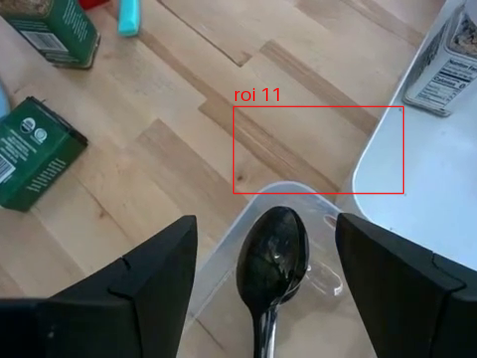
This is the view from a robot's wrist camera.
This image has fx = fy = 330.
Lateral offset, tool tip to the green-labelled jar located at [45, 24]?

165 millimetres left

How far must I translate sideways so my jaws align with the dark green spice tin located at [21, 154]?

188 millimetres left

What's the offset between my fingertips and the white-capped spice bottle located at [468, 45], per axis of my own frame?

131 millimetres right, 63 millimetres up, 123 millimetres forward

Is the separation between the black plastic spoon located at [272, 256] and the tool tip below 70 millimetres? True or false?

false

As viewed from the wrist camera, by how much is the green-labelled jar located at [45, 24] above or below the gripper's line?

79 millimetres up

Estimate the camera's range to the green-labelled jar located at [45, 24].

around 249 millimetres

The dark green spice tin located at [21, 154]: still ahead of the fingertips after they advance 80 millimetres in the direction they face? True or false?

true

